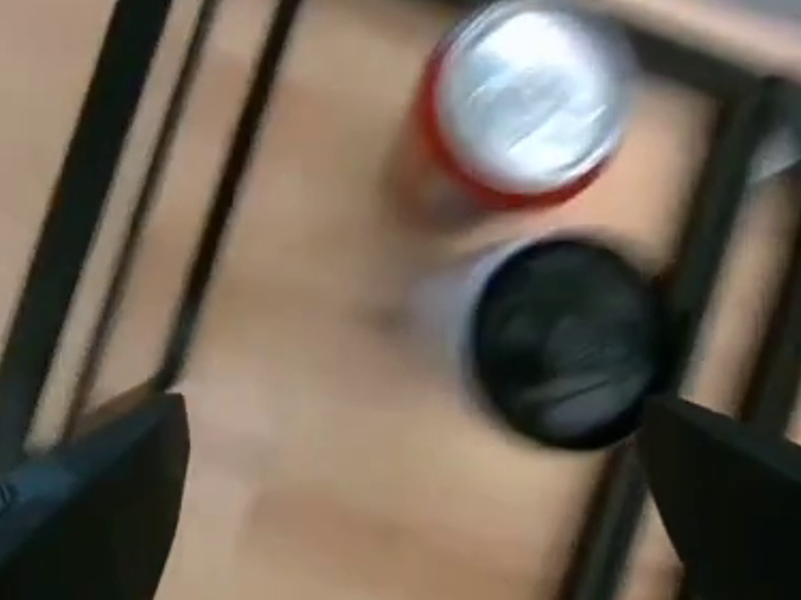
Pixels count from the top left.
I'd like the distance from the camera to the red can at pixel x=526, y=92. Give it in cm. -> Roughly 20.2cm from the viewpoint.
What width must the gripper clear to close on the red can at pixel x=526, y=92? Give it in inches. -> It measures about 2.5in.
